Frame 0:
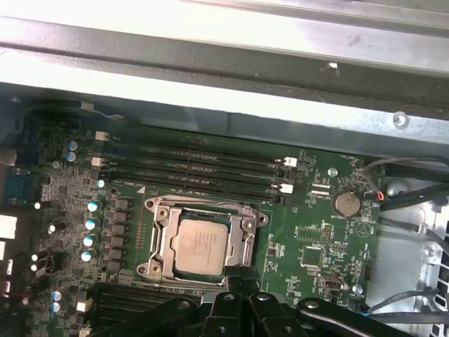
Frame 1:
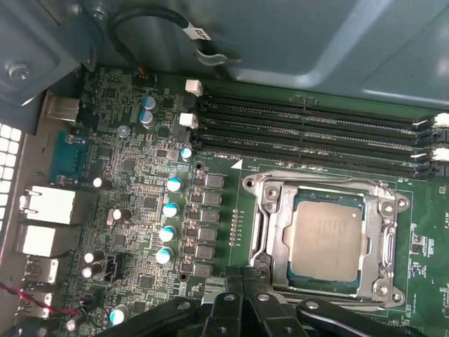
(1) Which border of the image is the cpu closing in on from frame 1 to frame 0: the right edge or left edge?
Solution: left edge
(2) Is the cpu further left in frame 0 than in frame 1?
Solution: yes
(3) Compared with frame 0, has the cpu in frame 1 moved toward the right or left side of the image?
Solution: right
